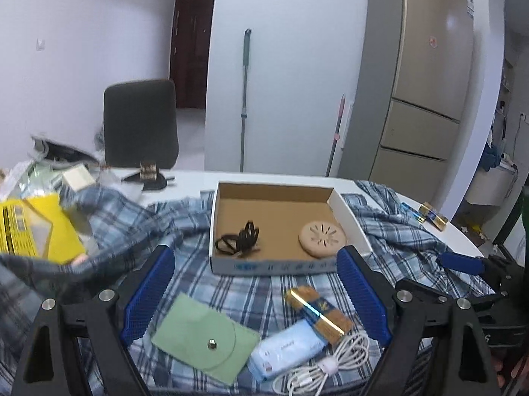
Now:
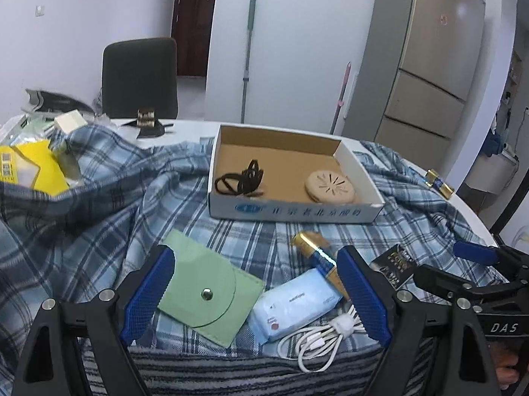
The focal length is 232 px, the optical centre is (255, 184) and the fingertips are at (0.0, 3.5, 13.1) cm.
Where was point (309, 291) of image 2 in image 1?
[298, 340]
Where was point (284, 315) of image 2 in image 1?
[277, 360]
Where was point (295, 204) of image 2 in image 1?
[287, 261]
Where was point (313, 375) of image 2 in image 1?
out of view
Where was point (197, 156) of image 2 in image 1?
[199, 214]
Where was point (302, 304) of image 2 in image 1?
[291, 350]
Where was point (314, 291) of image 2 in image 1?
[303, 339]
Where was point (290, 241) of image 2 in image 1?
[284, 293]
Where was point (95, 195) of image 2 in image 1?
[110, 262]
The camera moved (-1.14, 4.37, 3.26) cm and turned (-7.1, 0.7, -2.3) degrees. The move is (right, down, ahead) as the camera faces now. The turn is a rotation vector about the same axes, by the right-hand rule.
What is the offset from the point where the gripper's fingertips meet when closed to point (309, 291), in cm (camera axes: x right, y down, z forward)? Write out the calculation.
In image 1: (298, 340)
Lens distortion: too large to triangulate
Depth by eye ≈ 18.6 cm
Right of the camera ≈ 4.7 cm
Down from the camera ≈ 9.5 cm
From the fingertips = (right, down, depth) - fingertips = (4.7, 9.5, 18.6) - (0.0, 3.5, 13.1) = (4.7, 6.0, 5.5) cm
Would the fingertips close on that exact spot? no
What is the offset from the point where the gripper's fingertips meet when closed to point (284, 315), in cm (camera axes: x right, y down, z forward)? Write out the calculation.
In image 1: (277, 360)
Lens distortion: large, but it has little effect on this depth
With the camera's turn undone = (277, 360) rotated by (7.1, -0.7, 2.3) degrees = (267, 319)
Shift in x = 267 - 284 = -17 px
Pixels from centre = 267 - 255 = 12 px
Depth = (focal length · move right - pixels from centre · move ahead) / shift = (232 · (-1.14) - 12 · 3.26) / (-17) = (-264.48 - 39.12) / (-17) = -303.6 / (-17) = 17.9 cm
Right of the camera ≈ 2.5 cm
Down from the camera ≈ 11.6 cm
From the fingertips = (right, down, depth) - fingertips = (2.5, 11.6, 17.9) - (0.0, 3.5, 13.1) = (2.5, 8.1, 4.8) cm
Would the fingertips close on that exact spot? no
